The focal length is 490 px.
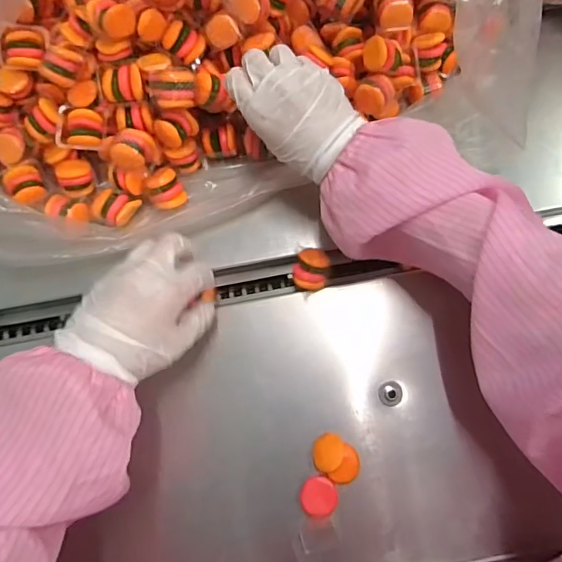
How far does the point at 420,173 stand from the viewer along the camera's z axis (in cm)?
32.3

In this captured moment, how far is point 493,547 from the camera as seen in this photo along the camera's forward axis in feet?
1.331

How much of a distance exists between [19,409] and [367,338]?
257 millimetres

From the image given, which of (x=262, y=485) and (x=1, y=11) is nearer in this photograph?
(x=1, y=11)

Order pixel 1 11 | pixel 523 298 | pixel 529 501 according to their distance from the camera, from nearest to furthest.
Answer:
pixel 523 298
pixel 1 11
pixel 529 501

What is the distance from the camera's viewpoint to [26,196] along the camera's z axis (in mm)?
446

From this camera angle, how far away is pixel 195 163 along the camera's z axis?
1.538ft

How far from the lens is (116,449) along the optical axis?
0.323 metres

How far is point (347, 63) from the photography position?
420mm

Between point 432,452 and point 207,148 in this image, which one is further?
point 207,148

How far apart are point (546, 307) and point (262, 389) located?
0.238 metres

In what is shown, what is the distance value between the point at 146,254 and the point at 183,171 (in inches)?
4.86

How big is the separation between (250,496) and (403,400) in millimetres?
145

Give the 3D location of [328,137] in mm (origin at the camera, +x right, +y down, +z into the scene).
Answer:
(36, -111, 359)

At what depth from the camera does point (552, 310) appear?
29.2 cm

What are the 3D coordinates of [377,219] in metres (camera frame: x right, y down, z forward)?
(0.068, -0.045, 0.333)

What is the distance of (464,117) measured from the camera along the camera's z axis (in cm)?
43.7

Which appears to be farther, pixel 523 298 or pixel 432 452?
pixel 432 452

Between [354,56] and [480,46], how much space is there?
13.0 cm

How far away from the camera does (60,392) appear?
0.318 metres

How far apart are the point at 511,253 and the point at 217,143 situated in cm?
28.4

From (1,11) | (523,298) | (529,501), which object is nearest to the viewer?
(523,298)

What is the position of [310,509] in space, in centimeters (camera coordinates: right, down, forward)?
(2.5, 17.1, 40.6)
